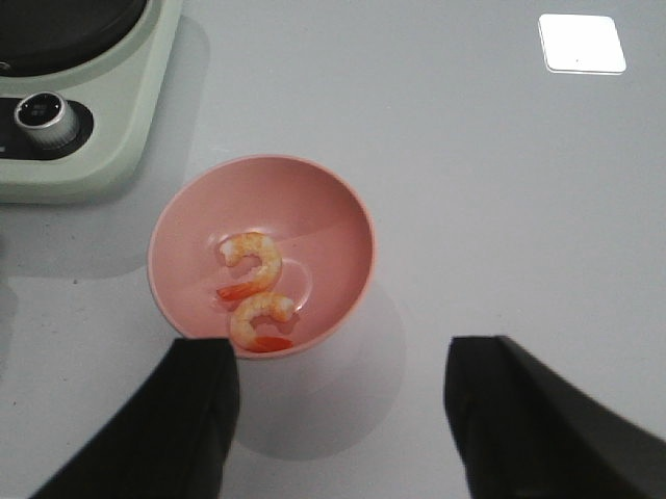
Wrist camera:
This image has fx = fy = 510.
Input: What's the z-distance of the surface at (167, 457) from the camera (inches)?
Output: Around 2.9 in.
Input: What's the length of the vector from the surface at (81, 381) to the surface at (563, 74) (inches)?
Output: Around 17.4 in.
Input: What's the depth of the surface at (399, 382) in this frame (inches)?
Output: Around 12.7 in.
